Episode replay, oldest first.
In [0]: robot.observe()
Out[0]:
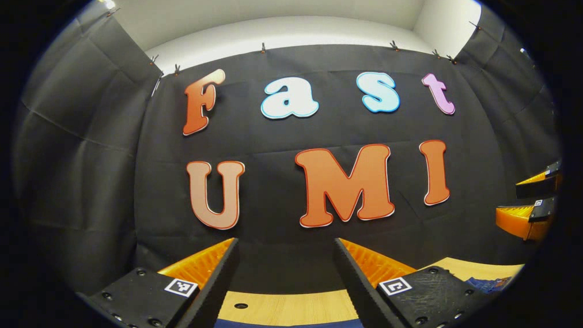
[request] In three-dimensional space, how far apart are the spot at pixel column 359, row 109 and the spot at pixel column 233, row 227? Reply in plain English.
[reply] They're about 73.5 cm apart.
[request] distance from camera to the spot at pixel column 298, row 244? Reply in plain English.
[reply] 64.4 cm from the camera.
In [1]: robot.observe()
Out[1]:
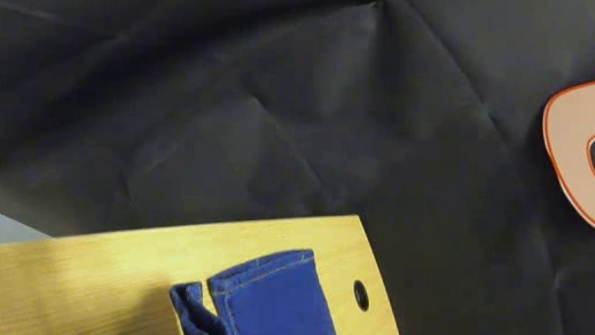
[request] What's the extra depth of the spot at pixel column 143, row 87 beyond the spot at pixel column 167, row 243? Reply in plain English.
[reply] Depth difference is 35.2 cm.
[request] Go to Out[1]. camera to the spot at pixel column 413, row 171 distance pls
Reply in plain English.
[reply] That's 65.7 cm.
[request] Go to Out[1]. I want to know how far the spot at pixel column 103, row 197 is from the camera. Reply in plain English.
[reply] Roughly 81.2 cm from the viewpoint.
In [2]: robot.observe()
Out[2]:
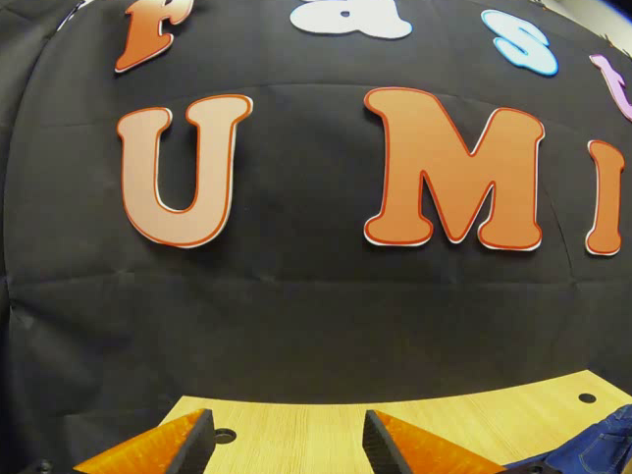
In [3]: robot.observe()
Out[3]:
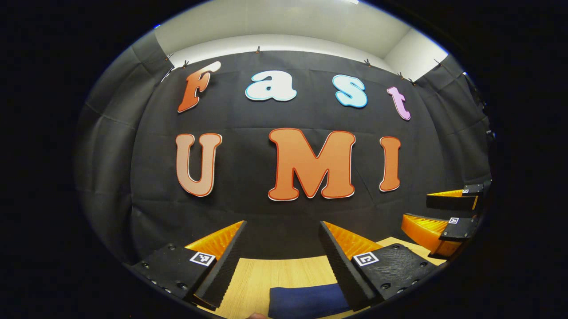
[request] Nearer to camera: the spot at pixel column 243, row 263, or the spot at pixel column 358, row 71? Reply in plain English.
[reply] The closer one is the spot at pixel column 243, row 263.
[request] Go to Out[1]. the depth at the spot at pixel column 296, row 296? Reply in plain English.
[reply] It's roughly 37.3 cm from the lens.
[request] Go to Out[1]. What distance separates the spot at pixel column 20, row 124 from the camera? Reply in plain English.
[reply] Roughly 53.6 cm.
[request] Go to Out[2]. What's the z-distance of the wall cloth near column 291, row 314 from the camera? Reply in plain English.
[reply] Looks like 51.9 cm.
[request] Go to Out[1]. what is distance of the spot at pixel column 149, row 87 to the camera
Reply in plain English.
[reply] 61.9 cm or so.
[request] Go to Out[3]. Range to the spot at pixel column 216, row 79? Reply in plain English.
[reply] The camera is 54.9 cm from the spot at pixel column 216, row 79.
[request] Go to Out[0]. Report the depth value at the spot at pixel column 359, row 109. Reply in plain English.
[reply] 69.5 cm.
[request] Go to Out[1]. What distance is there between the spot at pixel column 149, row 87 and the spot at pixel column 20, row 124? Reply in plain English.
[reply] They're about 25.4 cm apart.
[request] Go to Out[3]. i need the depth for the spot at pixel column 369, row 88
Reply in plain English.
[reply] Depth: 55.1 cm.
